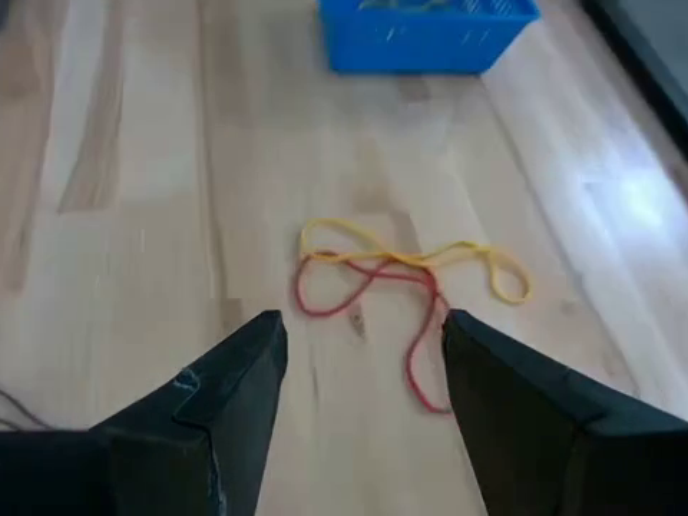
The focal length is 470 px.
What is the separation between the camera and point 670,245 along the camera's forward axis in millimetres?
315

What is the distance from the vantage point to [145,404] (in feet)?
0.21

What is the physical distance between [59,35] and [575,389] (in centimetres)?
39.8

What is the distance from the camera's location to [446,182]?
0.31m

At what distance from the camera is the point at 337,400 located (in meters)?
0.23

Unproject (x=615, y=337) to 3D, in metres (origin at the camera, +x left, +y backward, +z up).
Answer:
(-0.157, -0.274, -0.046)

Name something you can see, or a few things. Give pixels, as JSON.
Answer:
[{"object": "tangled yellow band", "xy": [423, 258]}]

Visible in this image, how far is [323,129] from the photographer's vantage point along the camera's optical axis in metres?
0.32

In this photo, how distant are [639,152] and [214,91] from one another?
31.7cm

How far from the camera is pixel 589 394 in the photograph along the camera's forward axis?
69 millimetres

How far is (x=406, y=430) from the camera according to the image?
23.1 centimetres

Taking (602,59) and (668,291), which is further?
(602,59)

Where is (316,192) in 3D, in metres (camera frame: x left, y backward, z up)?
(0.018, -0.293, 0.041)

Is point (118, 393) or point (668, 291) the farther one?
point (668, 291)

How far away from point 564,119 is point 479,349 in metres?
0.33

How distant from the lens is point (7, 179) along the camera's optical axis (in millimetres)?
265

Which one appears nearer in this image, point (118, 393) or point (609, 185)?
point (118, 393)

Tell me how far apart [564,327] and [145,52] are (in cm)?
33.7
